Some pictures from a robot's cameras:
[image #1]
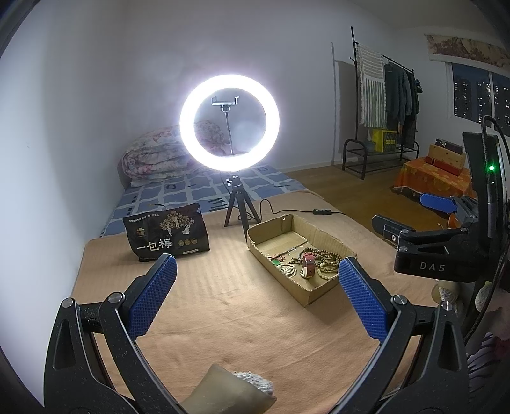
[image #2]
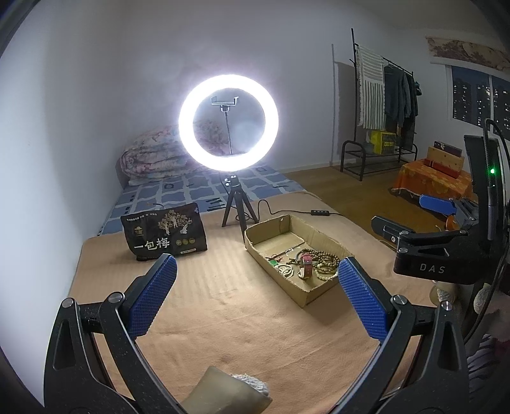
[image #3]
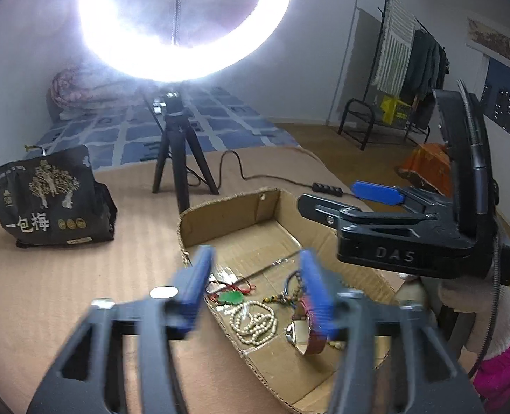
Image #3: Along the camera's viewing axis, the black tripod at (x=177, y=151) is 27 cm out.
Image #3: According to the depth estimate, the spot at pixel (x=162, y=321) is 6 cm from the camera.
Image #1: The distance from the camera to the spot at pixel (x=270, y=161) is 203 cm.
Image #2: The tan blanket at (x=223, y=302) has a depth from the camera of 39 cm.
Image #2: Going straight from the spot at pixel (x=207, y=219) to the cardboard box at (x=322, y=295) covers 49 cm.
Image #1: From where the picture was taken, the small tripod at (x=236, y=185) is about 57 cm away.
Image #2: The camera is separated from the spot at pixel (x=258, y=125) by 50 cm.
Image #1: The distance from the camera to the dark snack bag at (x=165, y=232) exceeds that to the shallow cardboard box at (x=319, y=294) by 14 cm.
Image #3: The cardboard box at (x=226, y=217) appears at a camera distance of 30 cm.
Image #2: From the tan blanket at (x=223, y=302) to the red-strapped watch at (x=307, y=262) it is 21 cm.
